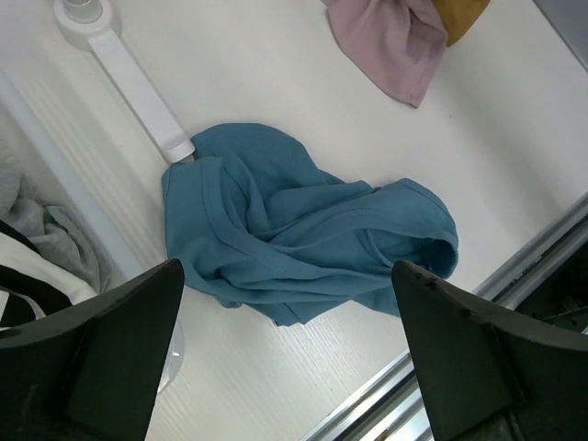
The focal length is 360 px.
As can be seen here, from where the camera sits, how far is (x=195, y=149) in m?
0.368

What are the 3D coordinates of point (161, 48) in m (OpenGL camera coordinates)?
(-0.151, 0.198, -0.400)

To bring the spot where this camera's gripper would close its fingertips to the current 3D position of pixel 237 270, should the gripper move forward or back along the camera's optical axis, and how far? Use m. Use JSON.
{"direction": "forward", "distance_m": 0.170}

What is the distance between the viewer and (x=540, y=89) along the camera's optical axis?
49.5cm

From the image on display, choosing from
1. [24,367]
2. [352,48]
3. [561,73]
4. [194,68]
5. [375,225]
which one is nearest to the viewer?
[24,367]

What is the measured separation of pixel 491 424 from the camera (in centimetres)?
7.9

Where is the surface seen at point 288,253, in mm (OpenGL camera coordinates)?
(-6, -27, -327)

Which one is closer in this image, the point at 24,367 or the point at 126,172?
the point at 24,367

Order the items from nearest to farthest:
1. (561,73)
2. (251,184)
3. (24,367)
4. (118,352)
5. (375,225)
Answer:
1. (24,367)
2. (118,352)
3. (375,225)
4. (251,184)
5. (561,73)

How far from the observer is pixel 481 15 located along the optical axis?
50.0 cm

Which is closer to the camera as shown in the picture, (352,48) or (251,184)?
(251,184)

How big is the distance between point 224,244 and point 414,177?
0.797ft

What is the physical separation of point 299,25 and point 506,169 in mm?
321

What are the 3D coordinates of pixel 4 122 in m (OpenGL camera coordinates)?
(-0.288, 0.100, -0.350)

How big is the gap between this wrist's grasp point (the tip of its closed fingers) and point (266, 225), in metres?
0.215

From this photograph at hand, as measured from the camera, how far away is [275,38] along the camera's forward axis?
430 mm

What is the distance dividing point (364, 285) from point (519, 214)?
9.77 inches

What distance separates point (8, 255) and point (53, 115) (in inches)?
7.23

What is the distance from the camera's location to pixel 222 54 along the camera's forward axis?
413mm

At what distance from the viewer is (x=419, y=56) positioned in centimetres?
44.2

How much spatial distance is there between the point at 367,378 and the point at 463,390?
310 mm

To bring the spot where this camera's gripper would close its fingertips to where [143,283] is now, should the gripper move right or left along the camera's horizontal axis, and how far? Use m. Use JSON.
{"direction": "left", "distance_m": 0.047}

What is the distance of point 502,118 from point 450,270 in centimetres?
25.1

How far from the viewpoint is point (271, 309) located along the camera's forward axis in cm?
35.1

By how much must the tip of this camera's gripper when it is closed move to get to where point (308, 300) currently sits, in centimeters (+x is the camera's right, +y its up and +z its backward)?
(1.4, -5.5, -19.7)

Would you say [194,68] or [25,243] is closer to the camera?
[25,243]

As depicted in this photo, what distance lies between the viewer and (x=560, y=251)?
44.9 centimetres
